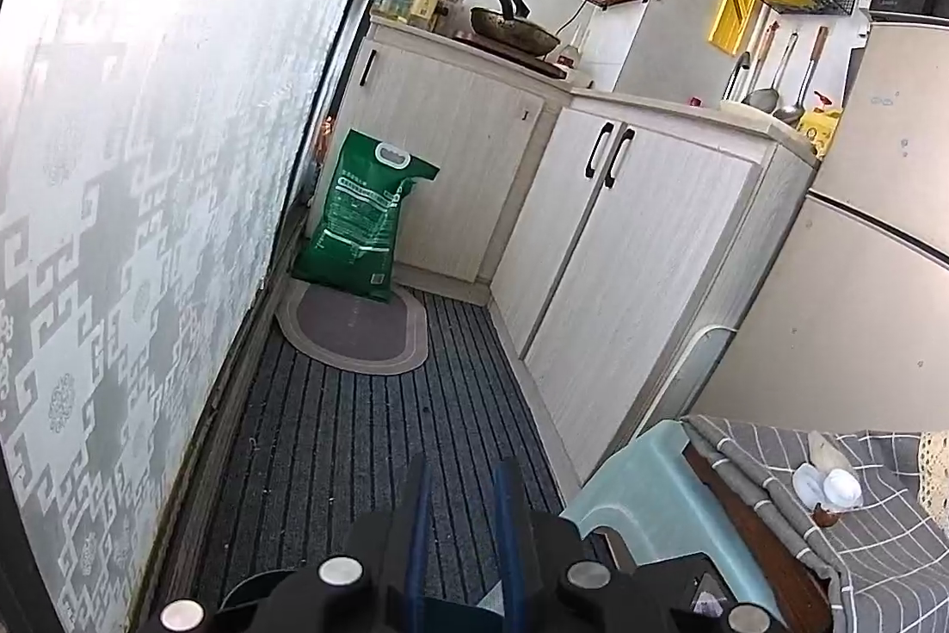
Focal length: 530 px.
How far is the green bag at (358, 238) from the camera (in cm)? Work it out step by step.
Actual size: about 41.0 cm
Endpoints: (339, 289), (393, 146)
Size in pixels = sqrt((393 - 339)^2 + (289 - 146)^2) = 153 px
Distance from the camera = focal length * actual size / size in pixels = 530 * 41.0 / 153 = 142.0 cm
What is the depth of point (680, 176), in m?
0.800
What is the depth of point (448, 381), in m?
1.177
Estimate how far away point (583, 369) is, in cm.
96.3
